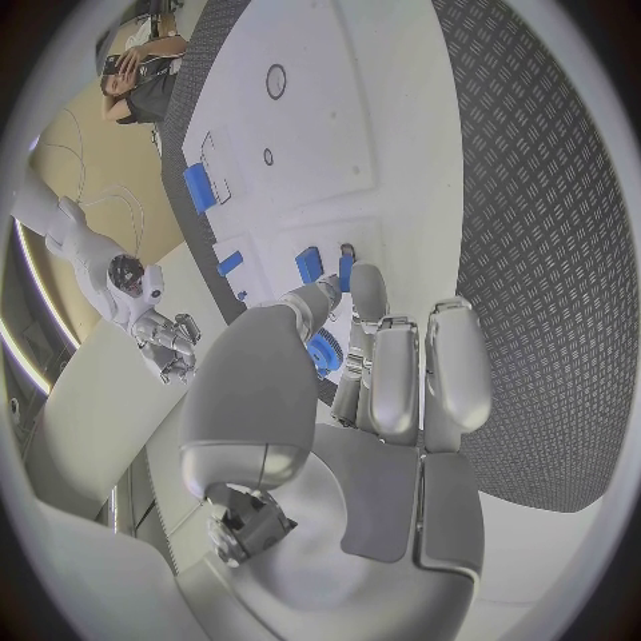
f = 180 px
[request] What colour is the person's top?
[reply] Black
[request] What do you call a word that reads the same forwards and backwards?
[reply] A palindrome
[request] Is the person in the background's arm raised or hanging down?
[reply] Raised
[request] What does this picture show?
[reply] A fisheye view over a silver robot hand reaching toward small blue parts on a white surface, with another robot arm and a person in the background.
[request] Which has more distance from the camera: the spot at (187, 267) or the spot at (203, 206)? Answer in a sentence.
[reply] Of the spot at (203, 206) and the spot at (187, 267), the more remote from the camera is the spot at (187, 267).
